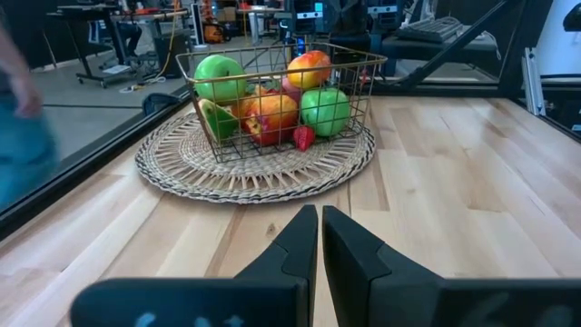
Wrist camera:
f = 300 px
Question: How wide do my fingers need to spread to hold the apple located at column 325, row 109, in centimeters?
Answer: about 6.1 cm

